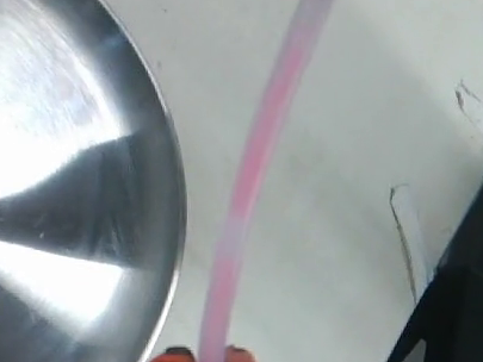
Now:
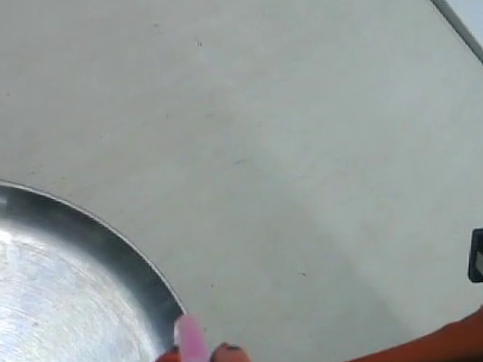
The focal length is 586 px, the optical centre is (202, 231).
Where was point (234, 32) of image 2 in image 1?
out of view
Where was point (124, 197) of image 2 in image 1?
out of view
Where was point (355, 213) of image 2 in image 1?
out of view
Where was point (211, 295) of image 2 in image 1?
[165, 25]
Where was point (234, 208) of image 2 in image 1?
out of view
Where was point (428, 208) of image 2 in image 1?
out of view
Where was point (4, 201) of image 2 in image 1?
out of view
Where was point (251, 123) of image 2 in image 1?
out of view
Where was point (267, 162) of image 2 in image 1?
out of view
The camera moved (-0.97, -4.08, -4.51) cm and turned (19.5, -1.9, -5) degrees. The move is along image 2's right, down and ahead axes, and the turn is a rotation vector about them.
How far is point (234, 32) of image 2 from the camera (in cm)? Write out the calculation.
In image 1: out of view, so can't triangulate
Depth ≈ 48.0 cm
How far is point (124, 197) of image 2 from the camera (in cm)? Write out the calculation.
In image 1: out of view, so can't triangulate
Depth ≈ 37.5 cm
